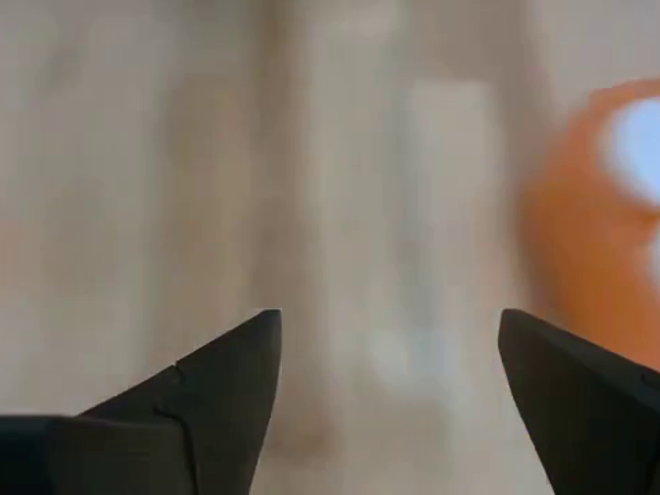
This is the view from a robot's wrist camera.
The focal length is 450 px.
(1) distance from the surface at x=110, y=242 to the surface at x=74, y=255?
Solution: 0.016 m
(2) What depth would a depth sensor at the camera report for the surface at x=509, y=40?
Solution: 0.261 m
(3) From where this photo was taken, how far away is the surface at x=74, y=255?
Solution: 0.207 m
